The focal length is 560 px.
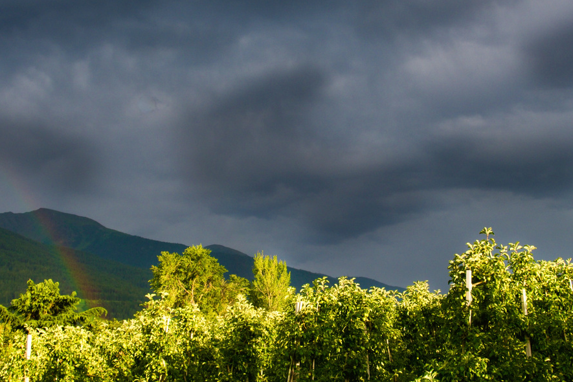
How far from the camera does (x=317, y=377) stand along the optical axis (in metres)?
30.3

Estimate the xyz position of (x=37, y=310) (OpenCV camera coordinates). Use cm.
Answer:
(-2619, 1296, 6590)

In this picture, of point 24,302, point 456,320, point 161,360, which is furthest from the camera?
point 24,302

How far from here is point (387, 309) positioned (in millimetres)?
37707

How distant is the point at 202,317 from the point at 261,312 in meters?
4.02

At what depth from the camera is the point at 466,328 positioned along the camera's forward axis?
25.9 m

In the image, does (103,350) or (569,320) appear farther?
(103,350)

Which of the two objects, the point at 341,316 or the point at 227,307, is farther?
the point at 227,307

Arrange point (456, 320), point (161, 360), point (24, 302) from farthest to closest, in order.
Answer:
point (24, 302), point (161, 360), point (456, 320)

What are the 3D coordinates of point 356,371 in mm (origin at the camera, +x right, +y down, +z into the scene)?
(3953, 10080, 31018)

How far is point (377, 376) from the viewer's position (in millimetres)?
31549

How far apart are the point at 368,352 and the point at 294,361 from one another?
13.8ft

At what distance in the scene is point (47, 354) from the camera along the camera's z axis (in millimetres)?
39889

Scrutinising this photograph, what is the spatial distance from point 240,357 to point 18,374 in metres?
13.3

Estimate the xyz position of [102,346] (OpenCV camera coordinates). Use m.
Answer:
(-12.49, 10.94, 42.00)

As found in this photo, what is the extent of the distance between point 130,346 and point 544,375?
2553 cm

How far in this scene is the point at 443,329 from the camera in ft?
89.8

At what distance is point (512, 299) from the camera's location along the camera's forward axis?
2584 cm

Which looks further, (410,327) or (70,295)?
(70,295)

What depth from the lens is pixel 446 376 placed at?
2446 centimetres

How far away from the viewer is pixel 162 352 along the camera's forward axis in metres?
36.8

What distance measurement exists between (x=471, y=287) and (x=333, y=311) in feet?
27.3

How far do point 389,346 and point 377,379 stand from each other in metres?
7.65
